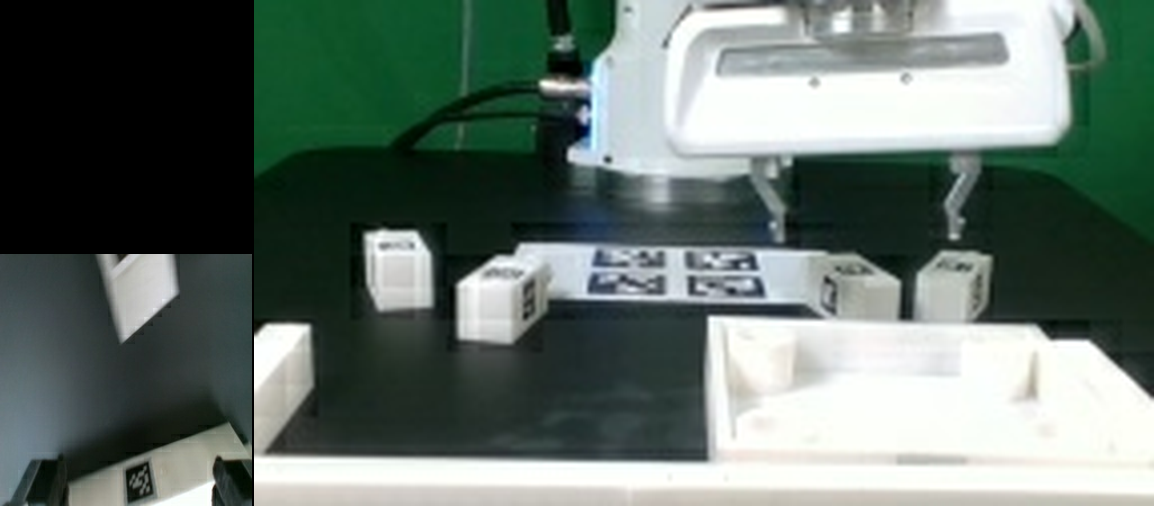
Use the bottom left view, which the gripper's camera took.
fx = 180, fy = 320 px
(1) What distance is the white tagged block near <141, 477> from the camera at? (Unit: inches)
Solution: roughly 5.6 in
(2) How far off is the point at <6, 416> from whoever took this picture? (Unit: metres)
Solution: roughly 0.135 m
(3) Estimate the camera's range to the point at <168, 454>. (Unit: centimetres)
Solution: roughly 15.0 cm
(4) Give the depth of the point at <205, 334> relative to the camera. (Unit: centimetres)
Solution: roughly 13.5 cm
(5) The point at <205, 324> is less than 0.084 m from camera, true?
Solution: no
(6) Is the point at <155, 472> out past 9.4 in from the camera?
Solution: no
